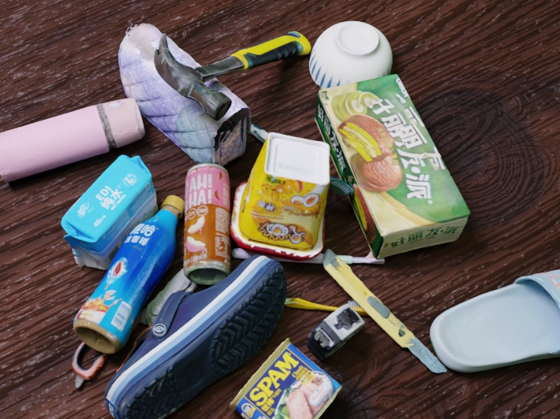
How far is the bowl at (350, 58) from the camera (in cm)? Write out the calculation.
Edges: (309, 57), (392, 56)
Real size ≈ 11.7 cm
Size in the image = sqrt((392 - 309)^2 + (57 - 56)^2) = 83 px
Focal length ≈ 720 px
Distance = focal length * real size / size in the image = 720 * 11.7 / 83 = 101.5 cm
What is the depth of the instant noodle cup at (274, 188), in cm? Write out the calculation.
Edges: (280, 133), (280, 257)
Real size ≈ 14.9 cm
Size in the image = 257 - 133 = 124 px
Distance = focal length * real size / size in the image = 720 * 14.9 / 124 = 86.5 cm
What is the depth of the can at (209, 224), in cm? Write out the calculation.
Edges: (207, 163), (206, 285)
Real size ≈ 15.2 cm
Size in the image = sqrt((207 - 206)^2 + (285 - 163)^2) = 122 px
Distance = focal length * real size / size in the image = 720 * 15.2 / 122 = 89.7 cm
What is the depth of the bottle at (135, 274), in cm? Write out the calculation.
Edges: (181, 198), (88, 346)
Real size ≈ 21.2 cm
Size in the image = sqrt((181 - 88)^2 + (346 - 198)^2) = 175 px
Distance = focal length * real size / size in the image = 720 * 21.2 / 175 = 87.2 cm
